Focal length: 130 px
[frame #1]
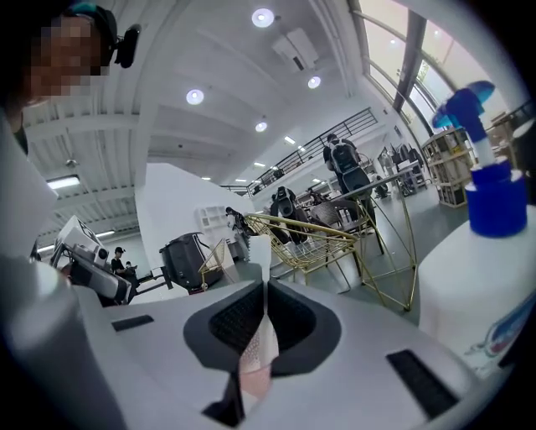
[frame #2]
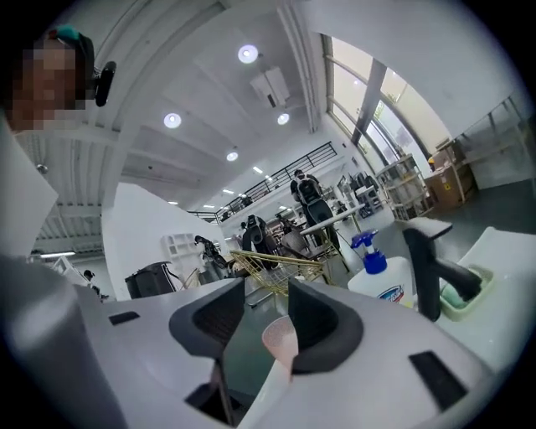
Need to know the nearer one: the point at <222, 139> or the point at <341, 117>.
the point at <341, 117>
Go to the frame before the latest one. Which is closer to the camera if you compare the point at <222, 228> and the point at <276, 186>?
the point at <222, 228>
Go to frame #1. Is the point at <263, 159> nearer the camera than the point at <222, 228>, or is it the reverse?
the point at <222, 228>
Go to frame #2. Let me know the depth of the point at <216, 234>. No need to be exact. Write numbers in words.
five hundred eighteen centimetres
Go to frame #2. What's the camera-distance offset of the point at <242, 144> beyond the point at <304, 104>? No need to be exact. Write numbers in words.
one hundred sixty-five centimetres
